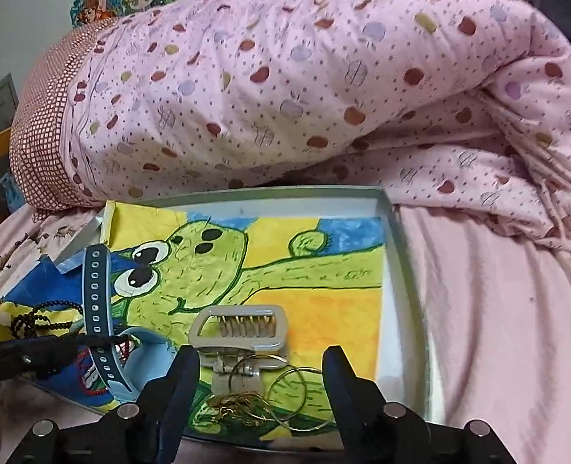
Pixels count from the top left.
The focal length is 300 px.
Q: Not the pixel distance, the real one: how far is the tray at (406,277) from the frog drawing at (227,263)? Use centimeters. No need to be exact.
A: 16 cm
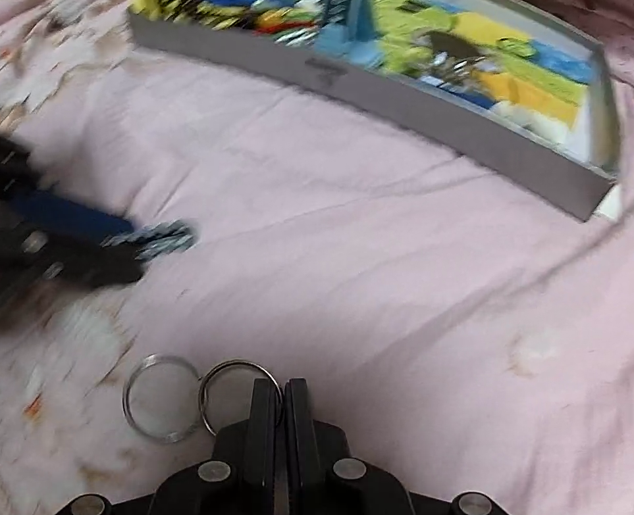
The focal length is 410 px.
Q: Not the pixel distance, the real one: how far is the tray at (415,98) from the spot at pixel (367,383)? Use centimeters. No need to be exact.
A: 14 cm
